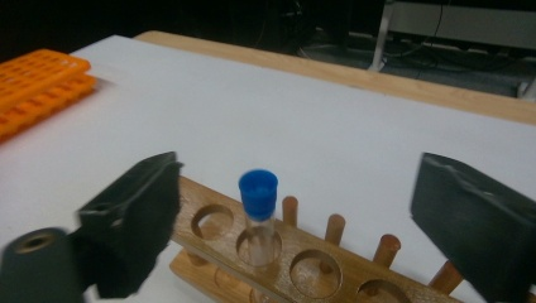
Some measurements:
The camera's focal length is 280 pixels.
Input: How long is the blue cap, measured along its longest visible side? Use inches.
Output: 0.9 inches
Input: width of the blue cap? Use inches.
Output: 0.5 inches
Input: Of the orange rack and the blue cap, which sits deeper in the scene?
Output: The orange rack
